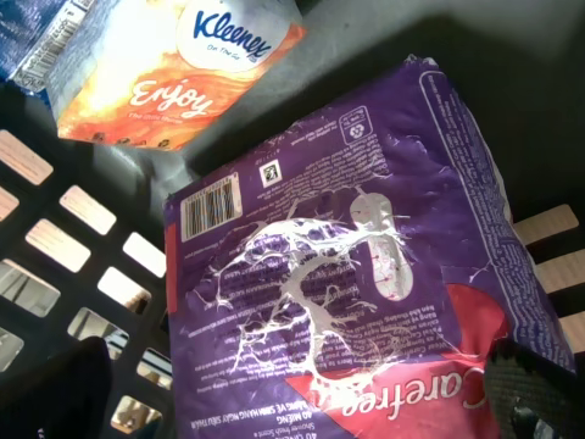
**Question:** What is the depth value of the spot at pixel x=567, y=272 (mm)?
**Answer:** 160

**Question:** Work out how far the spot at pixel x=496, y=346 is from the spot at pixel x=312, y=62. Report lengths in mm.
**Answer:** 118

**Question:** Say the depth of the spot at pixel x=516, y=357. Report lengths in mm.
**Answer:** 82

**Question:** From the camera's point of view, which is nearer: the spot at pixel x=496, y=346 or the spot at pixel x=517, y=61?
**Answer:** spot at pixel x=496, y=346

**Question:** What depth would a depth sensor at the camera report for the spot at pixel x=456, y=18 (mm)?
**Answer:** 137

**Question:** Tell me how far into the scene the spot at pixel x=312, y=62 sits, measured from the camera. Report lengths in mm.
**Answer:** 155

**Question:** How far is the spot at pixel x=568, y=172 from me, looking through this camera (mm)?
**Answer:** 170

